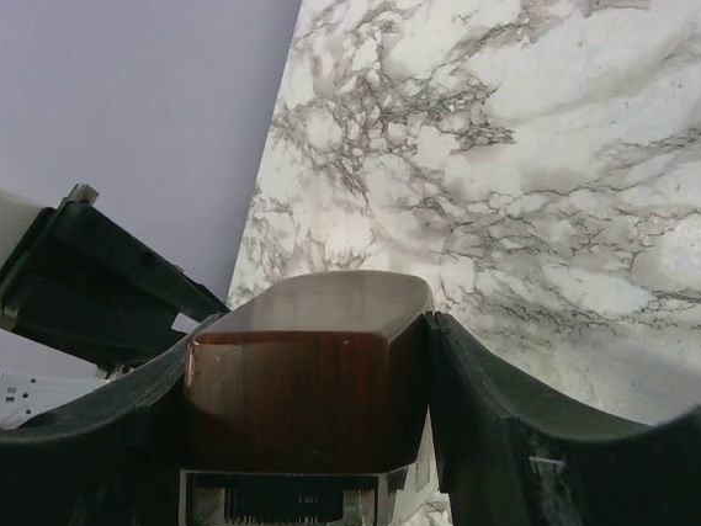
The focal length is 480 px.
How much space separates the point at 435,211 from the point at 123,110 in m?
0.583

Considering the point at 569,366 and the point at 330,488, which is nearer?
the point at 330,488

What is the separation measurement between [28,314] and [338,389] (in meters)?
0.194

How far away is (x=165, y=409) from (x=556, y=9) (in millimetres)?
409

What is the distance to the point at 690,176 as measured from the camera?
0.275 meters

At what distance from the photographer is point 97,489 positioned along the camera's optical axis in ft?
0.201

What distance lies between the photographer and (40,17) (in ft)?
2.261

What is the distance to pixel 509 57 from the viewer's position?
0.402 m

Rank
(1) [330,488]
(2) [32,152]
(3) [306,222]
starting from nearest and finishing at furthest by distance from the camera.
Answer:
(1) [330,488] < (3) [306,222] < (2) [32,152]

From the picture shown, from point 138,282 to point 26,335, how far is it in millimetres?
56

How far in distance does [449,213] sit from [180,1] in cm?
60.9

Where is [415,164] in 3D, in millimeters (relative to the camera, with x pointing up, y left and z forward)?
(100, -66, 489)

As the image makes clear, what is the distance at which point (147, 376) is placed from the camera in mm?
95

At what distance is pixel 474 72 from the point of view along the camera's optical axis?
43.5 centimetres

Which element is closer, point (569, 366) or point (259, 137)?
point (569, 366)

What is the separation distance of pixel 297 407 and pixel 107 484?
3.7cm

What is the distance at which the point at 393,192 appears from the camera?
0.515m

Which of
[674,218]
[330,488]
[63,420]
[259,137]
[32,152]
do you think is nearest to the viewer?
[63,420]

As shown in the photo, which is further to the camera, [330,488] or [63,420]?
[330,488]

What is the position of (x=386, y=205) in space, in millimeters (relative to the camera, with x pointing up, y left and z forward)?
(63, -39, 523)

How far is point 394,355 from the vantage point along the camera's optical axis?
10.1 centimetres

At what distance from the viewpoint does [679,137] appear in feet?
0.925

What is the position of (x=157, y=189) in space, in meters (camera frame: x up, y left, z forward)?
(0.128, 0.335, 0.839)
